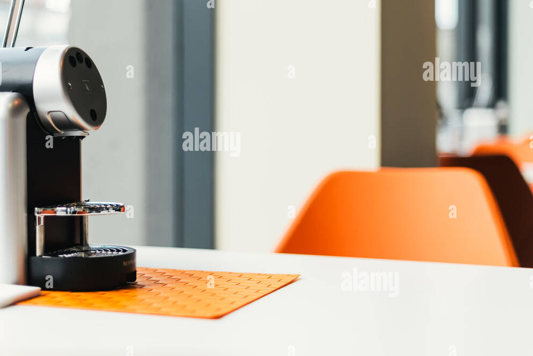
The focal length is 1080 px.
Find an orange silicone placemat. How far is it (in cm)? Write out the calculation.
Location: (174, 293)
Endpoints: (19, 303), (298, 276)
Span in the image = √((298 - 19)² + (303 - 276)²) = 280 px
True span ≈ 32.4 cm
Depth = focal length × true span / span in the image = 1080 × 32.4 / 280 = 125.0 cm
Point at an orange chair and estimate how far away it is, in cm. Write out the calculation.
Location: (406, 220)
Endpoints: (305, 205), (509, 239)
Span in the image = √((509 - 305)² + (239 - 205)²) = 207 px
True span ≈ 37.9 cm
Depth = focal length × true span / span in the image = 1080 × 37.9 / 207 = 197.7 cm
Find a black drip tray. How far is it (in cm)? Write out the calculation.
Location: (84, 268)
Endpoints: (29, 272), (134, 264)
Span in the image = √((134 - 29)² + (272 - 264)²) = 105 px
True span ≈ 12.3 cm
Depth = focal length × true span / span in the image = 1080 × 12.3 / 105 = 126.5 cm
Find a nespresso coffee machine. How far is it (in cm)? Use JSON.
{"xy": [4, 159], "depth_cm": 125.0}
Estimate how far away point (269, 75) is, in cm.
271.0
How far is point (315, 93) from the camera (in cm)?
261.9
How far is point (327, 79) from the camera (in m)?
2.600
